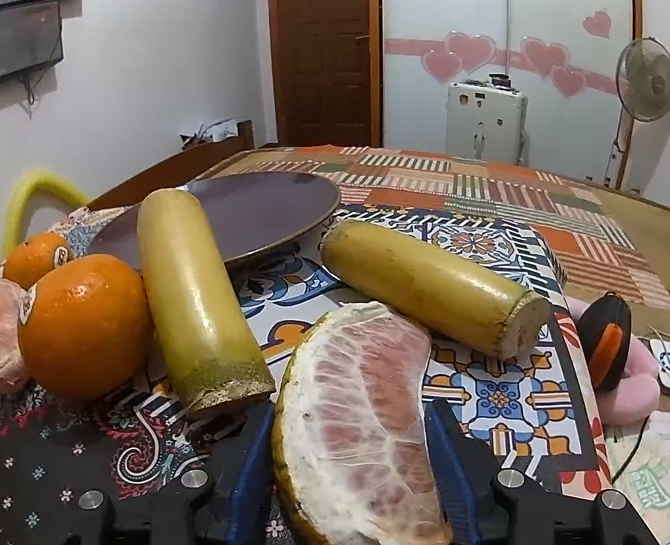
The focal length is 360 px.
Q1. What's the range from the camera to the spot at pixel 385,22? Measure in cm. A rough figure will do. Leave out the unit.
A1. 169

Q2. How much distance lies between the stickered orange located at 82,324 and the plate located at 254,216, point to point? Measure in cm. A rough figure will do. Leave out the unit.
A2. 18

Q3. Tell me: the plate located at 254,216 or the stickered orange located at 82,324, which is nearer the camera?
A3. stickered orange

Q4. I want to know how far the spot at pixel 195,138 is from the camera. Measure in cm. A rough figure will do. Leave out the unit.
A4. 182

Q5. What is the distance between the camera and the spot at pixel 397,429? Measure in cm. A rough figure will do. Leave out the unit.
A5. 10

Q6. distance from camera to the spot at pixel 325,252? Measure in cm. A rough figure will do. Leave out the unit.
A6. 19

